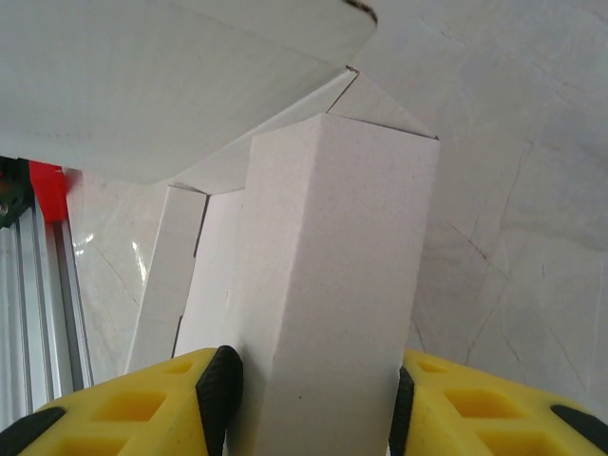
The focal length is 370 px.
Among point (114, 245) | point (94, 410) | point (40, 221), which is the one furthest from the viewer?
point (40, 221)

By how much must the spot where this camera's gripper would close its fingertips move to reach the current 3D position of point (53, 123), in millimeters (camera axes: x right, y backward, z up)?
(-82, -28, 70)

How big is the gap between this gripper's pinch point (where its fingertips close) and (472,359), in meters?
0.11

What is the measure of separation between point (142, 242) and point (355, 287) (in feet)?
0.83

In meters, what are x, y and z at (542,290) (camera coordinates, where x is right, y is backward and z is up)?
(0.104, -0.158, -0.026)

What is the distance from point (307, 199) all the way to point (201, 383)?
41 millimetres

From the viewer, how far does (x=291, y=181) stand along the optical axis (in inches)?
3.19

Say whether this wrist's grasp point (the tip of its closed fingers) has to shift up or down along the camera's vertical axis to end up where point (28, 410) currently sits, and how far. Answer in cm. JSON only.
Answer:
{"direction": "down", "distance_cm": 11.7}

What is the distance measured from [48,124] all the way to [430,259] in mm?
167

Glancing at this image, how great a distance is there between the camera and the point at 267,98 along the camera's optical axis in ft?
0.28

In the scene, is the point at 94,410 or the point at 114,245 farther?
the point at 114,245

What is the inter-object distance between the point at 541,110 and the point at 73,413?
20.8 cm

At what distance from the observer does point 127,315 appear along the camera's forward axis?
0.916 feet

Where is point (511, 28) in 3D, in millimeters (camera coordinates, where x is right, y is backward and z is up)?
(109, -190, 104)

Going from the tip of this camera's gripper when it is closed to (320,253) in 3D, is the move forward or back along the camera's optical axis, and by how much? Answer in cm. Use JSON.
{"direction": "back", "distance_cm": 1.7}

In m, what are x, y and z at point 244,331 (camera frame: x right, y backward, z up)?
(-0.013, -0.089, -0.024)

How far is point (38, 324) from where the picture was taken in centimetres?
33.4

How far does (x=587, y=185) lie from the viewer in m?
0.16

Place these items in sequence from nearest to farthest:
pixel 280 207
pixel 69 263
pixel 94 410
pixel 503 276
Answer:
pixel 94 410 → pixel 280 207 → pixel 503 276 → pixel 69 263

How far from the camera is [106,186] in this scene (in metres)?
0.33

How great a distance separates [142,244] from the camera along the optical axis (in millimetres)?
289

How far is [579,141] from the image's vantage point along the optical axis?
164mm

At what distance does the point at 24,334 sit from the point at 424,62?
400 mm

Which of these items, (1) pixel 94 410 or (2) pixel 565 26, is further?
(2) pixel 565 26

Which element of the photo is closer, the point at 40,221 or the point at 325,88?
the point at 325,88

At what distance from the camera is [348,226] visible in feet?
0.25

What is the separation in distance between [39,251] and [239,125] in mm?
357
